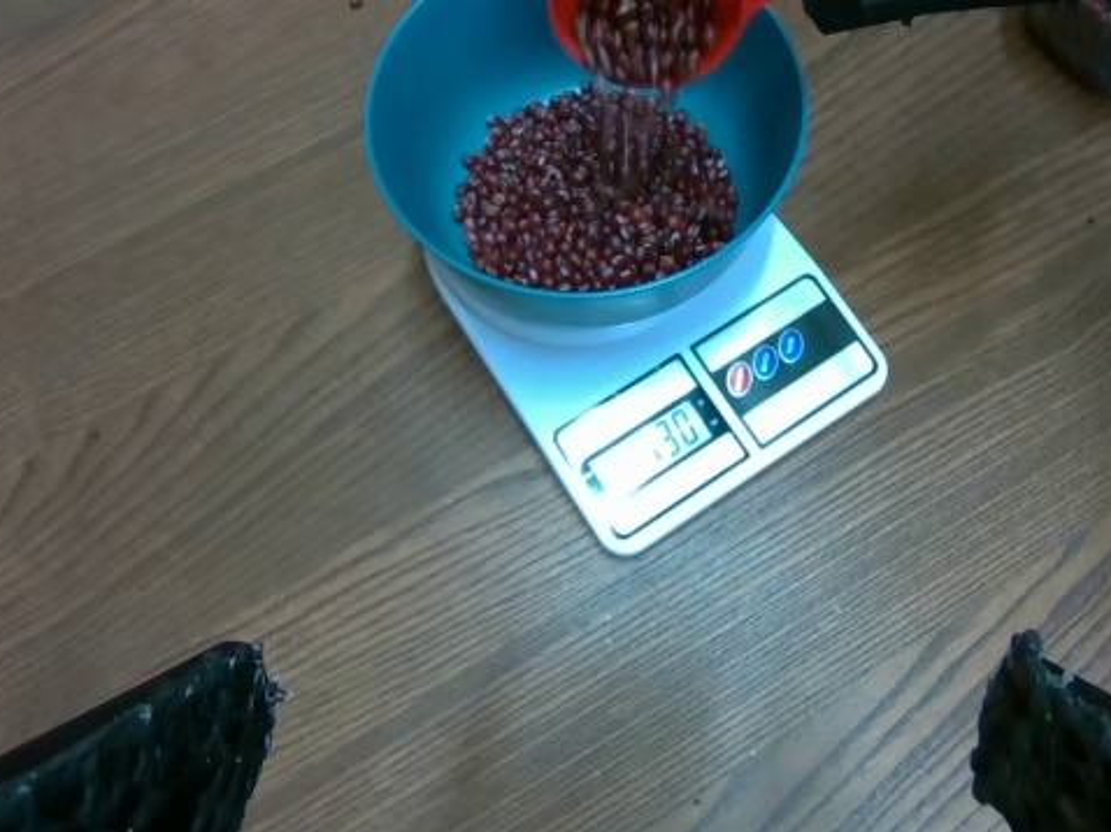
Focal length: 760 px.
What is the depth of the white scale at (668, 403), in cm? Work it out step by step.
Real size ≈ 15.0 cm
Edge pixels: (521, 413), (791, 236)
Size in pixels = √((791 − 521)² + (413 − 236)²) = 323 px
Depth = focal length × real size ÷ size in pixels = 760 × 15.0 ÷ 323 = 35.3 cm
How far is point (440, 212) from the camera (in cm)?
32.4
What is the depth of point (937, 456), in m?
0.344
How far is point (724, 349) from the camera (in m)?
0.340
